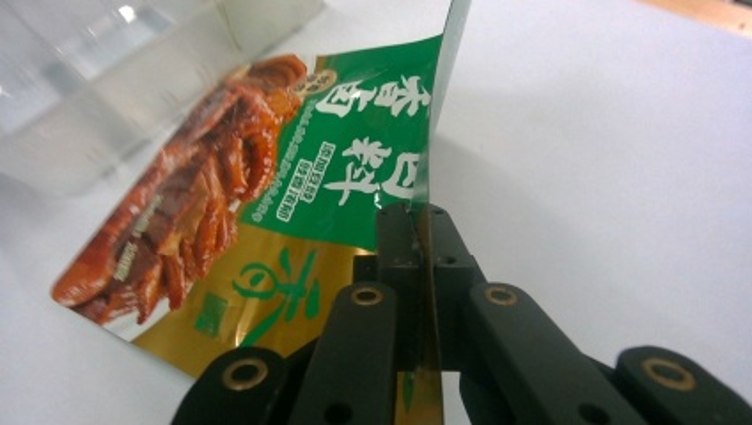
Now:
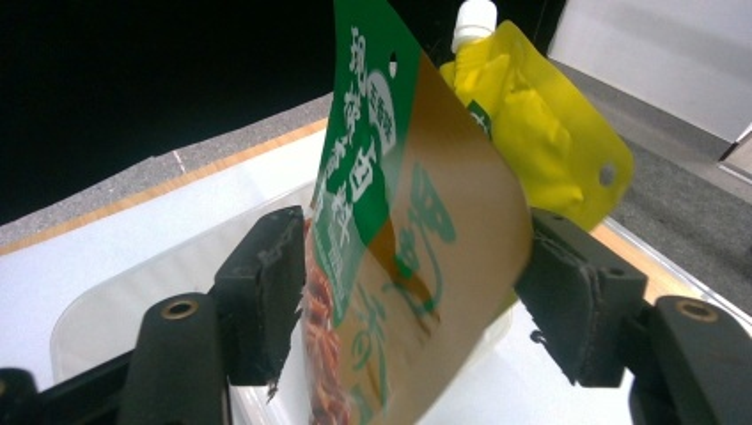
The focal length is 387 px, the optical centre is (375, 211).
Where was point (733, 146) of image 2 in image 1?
out of view
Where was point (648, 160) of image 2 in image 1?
out of view
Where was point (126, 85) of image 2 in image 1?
out of view
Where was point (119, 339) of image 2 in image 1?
out of view
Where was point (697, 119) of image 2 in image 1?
out of view
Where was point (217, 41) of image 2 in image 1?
out of view
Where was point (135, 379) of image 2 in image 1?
on the gripper
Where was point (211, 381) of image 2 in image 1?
on the gripper
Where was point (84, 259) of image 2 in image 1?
out of view
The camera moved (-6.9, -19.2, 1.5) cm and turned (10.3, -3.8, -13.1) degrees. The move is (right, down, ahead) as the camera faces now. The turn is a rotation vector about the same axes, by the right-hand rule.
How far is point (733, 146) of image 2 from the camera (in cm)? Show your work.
Match in image 1: out of view, so can't triangulate
Depth by eye ~ 127.5 cm
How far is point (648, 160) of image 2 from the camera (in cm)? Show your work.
Match in image 1: out of view, so can't triangulate
Depth by eye ~ 132.4 cm
